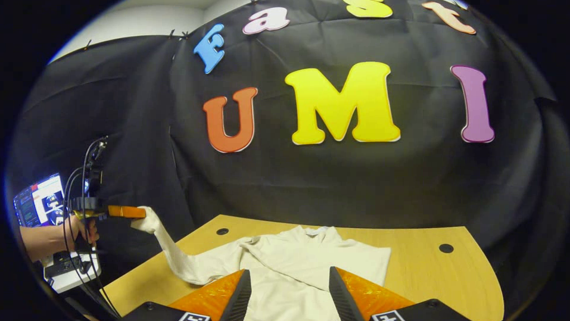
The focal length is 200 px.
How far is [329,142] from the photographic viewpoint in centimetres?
62.0

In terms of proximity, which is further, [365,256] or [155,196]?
[155,196]

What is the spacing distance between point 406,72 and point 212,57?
0.896 m

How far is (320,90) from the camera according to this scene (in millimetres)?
599

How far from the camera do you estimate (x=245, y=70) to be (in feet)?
2.430

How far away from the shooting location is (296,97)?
644mm

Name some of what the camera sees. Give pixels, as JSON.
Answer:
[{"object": "sleeve", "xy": [170, 250]}]

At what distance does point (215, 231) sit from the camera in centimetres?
74.4

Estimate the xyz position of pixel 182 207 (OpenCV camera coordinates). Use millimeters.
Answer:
(-618, 298, 992)

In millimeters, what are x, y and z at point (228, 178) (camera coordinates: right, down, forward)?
(-267, 91, 869)

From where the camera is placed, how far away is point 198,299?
78 millimetres

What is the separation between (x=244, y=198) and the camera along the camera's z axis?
2.787 feet

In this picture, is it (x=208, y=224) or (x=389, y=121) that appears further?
(x=208, y=224)

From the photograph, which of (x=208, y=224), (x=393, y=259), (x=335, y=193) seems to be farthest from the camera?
(x=208, y=224)

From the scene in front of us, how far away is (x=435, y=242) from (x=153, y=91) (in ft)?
5.191

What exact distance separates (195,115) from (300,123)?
0.588 m

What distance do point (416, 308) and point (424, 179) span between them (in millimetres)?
591

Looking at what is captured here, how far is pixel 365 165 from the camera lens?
1.903ft
